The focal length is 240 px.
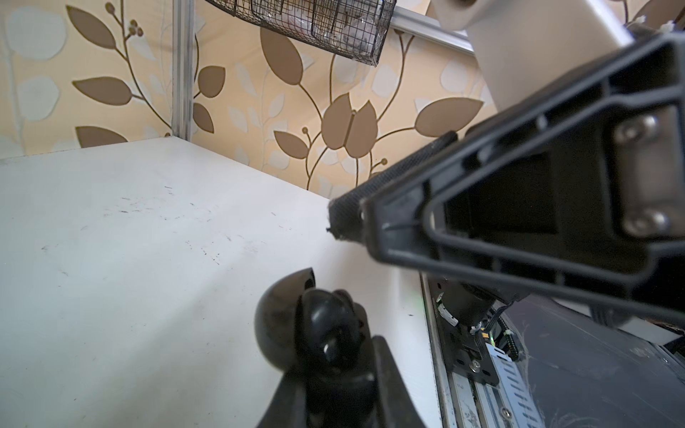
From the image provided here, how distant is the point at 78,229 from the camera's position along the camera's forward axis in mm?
309

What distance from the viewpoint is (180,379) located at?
211mm

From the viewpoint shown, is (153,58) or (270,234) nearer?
(270,234)

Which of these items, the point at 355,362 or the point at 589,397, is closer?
the point at 355,362

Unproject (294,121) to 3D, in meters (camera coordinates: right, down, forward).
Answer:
(-0.132, -0.236, 0.655)

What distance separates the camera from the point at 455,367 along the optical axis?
302 millimetres

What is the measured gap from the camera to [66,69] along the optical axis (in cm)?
43.6

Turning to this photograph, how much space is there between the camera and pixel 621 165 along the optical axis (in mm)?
62

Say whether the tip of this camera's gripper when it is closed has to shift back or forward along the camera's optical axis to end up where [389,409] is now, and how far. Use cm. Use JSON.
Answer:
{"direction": "back", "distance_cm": 3.7}

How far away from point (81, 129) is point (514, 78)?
723 mm

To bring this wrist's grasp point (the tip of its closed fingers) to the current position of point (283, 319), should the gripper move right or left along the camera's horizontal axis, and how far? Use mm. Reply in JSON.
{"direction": "left", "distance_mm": 18}

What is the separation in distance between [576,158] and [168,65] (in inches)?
32.61

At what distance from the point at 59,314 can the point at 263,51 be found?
612 mm

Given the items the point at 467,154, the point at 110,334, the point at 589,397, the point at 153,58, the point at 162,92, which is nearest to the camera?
the point at 467,154

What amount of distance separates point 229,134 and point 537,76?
752mm

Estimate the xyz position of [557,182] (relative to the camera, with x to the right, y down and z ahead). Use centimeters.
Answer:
(6.5, -0.9, 7.2)

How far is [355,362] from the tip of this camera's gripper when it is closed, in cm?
2.0

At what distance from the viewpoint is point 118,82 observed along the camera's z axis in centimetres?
52.2

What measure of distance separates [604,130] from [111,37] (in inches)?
29.53

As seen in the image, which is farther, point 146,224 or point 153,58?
point 153,58

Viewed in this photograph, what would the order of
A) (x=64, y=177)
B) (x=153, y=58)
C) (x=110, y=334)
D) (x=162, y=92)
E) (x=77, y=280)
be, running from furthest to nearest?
1. (x=162, y=92)
2. (x=153, y=58)
3. (x=64, y=177)
4. (x=77, y=280)
5. (x=110, y=334)

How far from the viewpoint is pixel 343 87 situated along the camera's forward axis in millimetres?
600

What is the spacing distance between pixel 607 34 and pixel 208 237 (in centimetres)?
42.7

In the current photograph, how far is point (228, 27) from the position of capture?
0.601 m

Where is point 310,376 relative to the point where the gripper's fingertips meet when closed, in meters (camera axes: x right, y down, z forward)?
(-0.008, -0.009, -0.028)

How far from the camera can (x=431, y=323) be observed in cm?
36.7

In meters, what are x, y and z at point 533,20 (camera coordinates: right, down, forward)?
(0.074, -0.071, 0.093)
